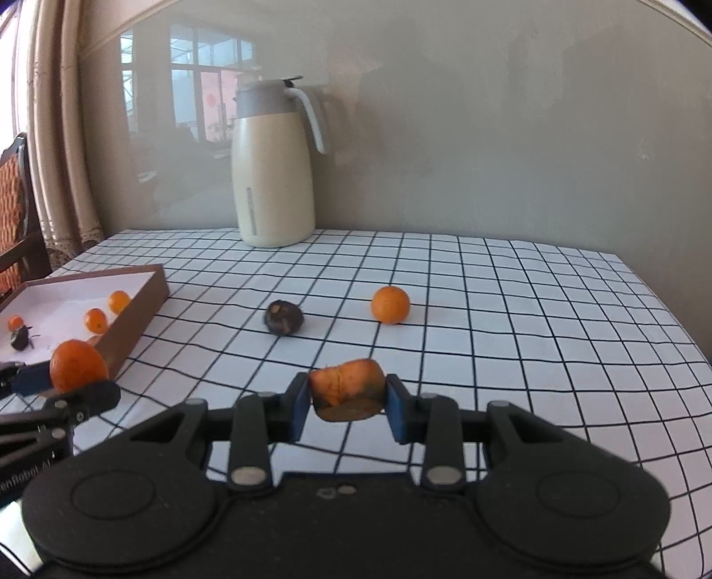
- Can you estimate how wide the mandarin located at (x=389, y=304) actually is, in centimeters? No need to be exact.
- ~4 centimeters.
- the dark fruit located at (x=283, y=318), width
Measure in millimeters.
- ~39 millimeters.
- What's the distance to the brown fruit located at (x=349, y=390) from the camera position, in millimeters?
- ~125 millimeters.
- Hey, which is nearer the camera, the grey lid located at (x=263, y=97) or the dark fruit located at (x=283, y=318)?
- The dark fruit.
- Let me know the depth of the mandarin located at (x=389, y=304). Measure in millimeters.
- ~319 millimeters.
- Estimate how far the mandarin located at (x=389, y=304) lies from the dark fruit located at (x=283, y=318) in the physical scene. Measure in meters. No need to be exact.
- ~0.10 meters.
